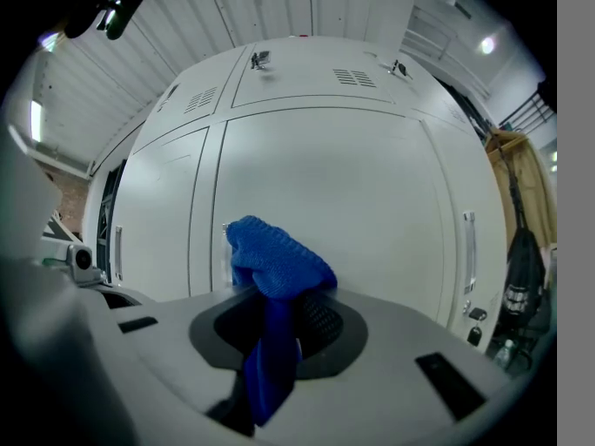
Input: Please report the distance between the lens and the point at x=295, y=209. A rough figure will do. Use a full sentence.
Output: From the lens, the point at x=295, y=209 is about 12 centimeters away.
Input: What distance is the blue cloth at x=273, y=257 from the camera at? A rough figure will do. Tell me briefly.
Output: The blue cloth at x=273, y=257 sits 8 centimeters from the camera.
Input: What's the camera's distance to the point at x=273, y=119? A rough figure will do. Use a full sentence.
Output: The camera is separated from the point at x=273, y=119 by 14 centimeters.
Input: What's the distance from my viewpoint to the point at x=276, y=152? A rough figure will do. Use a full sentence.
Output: Seen from the camera, the point at x=276, y=152 lies at a depth of 13 centimeters.
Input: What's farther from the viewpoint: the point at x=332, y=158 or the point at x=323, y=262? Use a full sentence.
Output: As for the point at x=332, y=158 and the point at x=323, y=262, the farther away is the point at x=332, y=158.
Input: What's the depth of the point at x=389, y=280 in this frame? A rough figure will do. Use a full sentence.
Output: The range from the camera to the point at x=389, y=280 is 10 centimeters.
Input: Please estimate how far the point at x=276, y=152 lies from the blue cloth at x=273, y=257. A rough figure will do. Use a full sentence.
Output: The 3D distance between the point at x=276, y=152 and the blue cloth at x=273, y=257 comes to 11 centimeters.
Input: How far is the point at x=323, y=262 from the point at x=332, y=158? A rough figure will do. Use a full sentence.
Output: The distance from the point at x=323, y=262 to the point at x=332, y=158 is 10 centimeters.
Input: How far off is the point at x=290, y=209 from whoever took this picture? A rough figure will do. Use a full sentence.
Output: The distance from the camera to the point at x=290, y=209 is 12 centimeters.
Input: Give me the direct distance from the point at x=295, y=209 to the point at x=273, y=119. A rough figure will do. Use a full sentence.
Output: The estimated distance from the point at x=273, y=119 to the point at x=295, y=209 is 12 centimeters.
